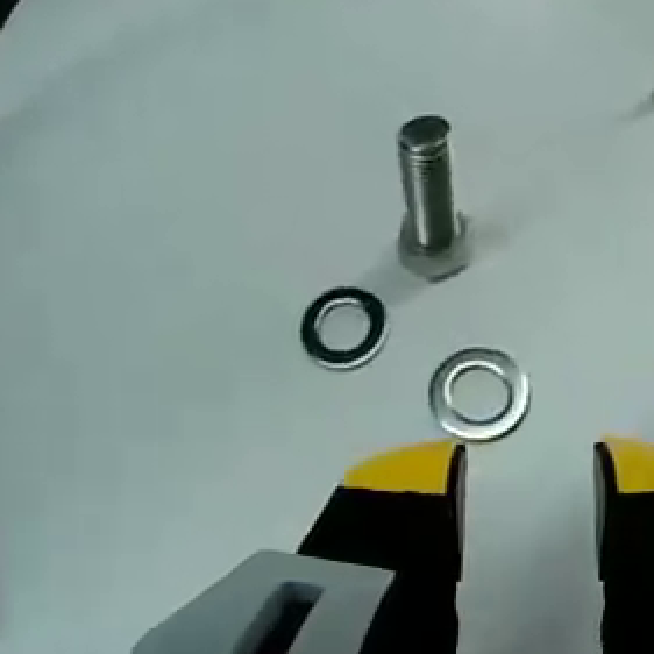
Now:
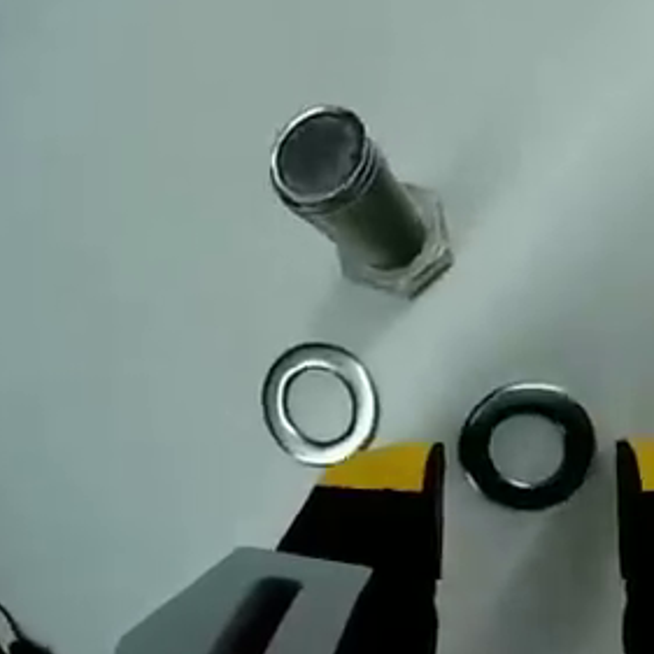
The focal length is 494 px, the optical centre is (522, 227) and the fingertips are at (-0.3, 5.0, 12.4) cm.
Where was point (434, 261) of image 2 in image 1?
[455, 260]
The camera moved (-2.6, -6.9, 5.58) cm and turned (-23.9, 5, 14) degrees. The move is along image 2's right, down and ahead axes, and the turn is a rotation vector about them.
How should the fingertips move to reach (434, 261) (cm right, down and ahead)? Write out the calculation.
In image 1: (455, 260)
Lens distortion: small
With the camera's turn undone = (455, 260) rotated by (23.9, -5, -14) degrees = (390, 70)
Disparity in y = 70 - 261 = -191 px
Pixels from centre = 70 - 227 = -157 px
Depth = (focal length × move down - pixels from centre × move ahead) / disparity = (494 × (-6.9) - (-157) × 5.58) / (-191) = (-3408.6 - (-876.06)) / (-191) = -2532.54 / (-191) = 13.3 cm
Right of the camera = (x - centre x) × depth / focal length = (434 - 522) × 13.3 / 494 = -2.4 cm
Down from the camera = (y - centre y) × depth / focal length = (261 - 227) × 13.3 / 494 = 0.9 cm
From the fingertips = (right, down, depth) - fingertips = (-2.4, 0.9, 13.3) - (-0.3, 5.0, 12.4) = (-2.1, -4.1, 0.9) cm
Is that point where the fingertips would close? no
